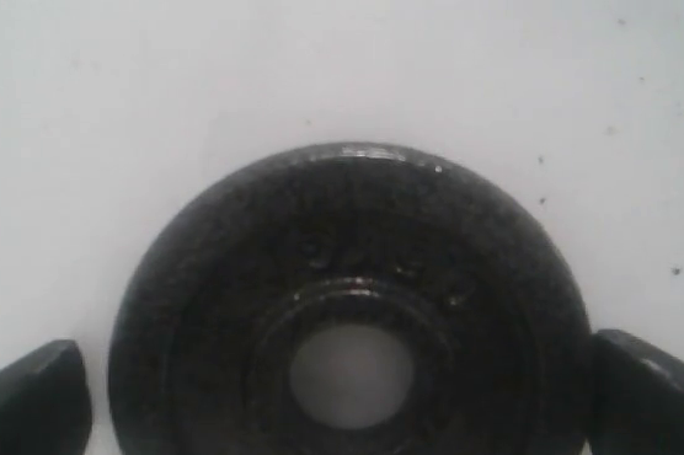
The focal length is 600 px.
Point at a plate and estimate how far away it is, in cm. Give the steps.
Position in the image: (212, 368)
Endpoints: (108, 366), (584, 366)
Apparent size = 584 - 108 = 476 px
Real size ≈ 9.6 cm
Distance from the camera = focal length × real size / apparent size = 600 × 9.6 / 476 = 12.1 cm
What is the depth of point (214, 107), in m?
0.13
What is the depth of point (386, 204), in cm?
11.6
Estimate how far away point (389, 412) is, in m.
0.13
